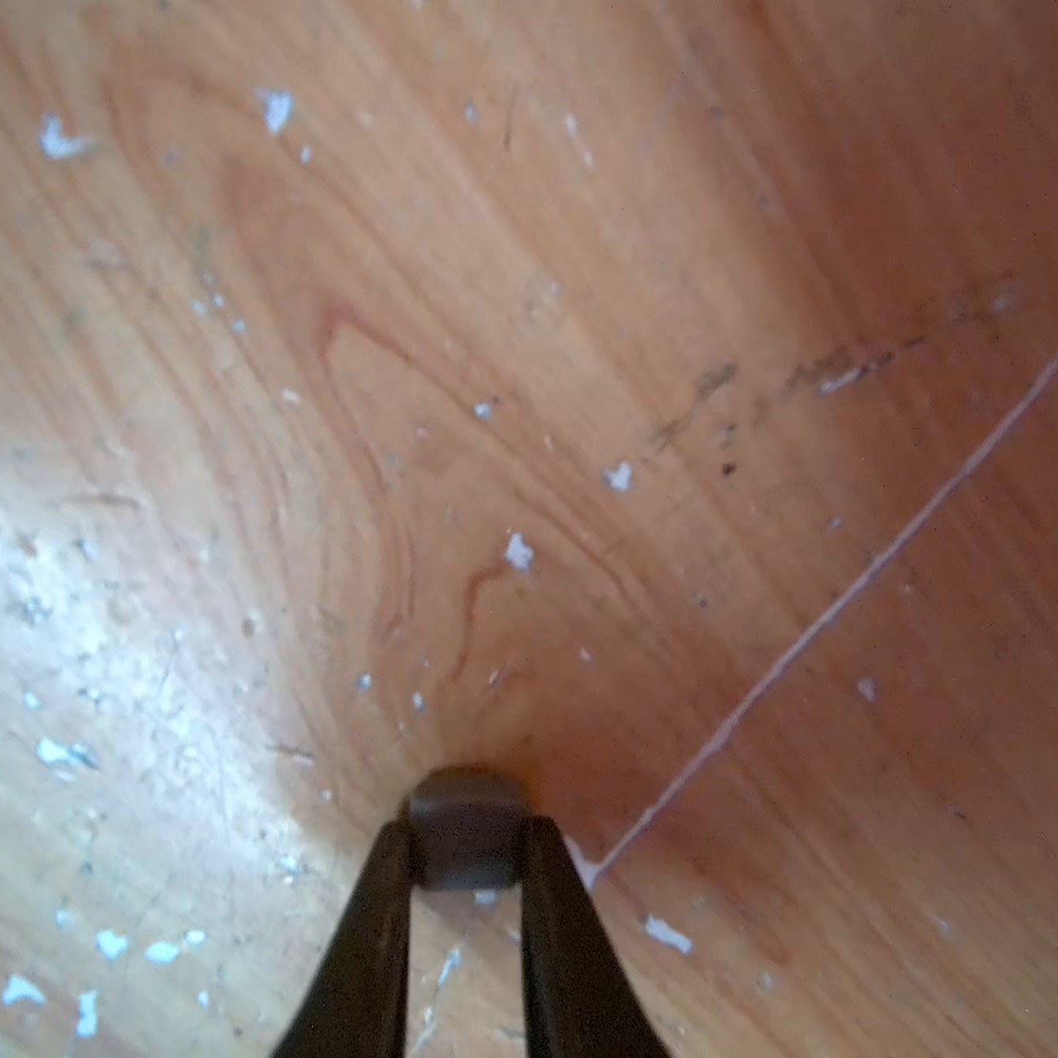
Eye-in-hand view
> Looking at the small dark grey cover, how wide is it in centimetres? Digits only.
1.7
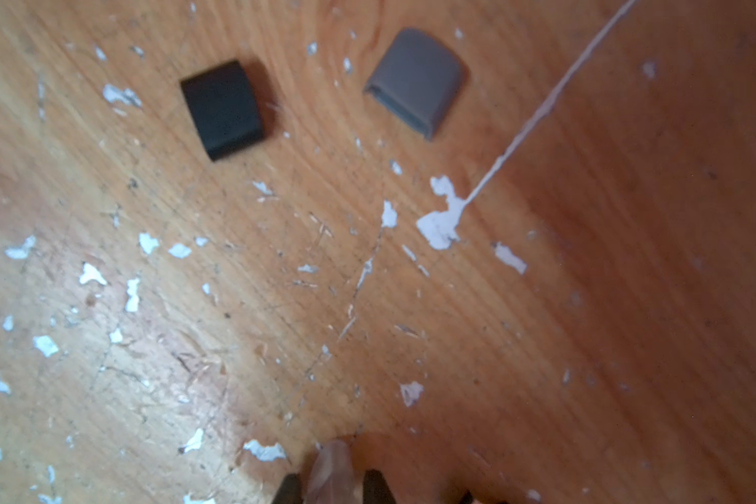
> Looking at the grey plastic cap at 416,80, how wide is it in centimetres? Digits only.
1.9
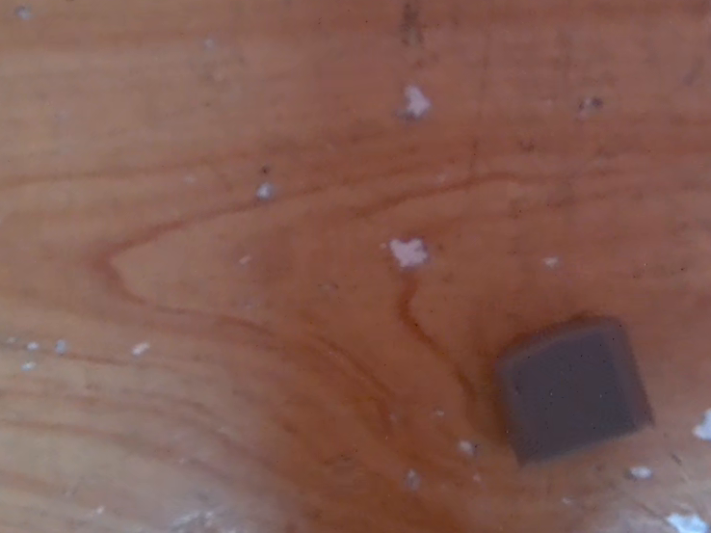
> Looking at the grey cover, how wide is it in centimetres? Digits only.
1.9
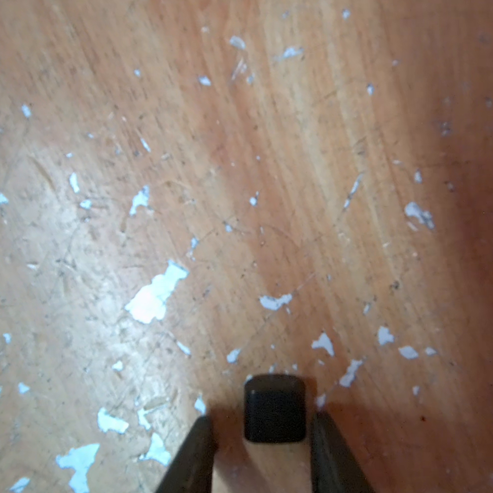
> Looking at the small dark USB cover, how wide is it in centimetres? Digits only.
1.8
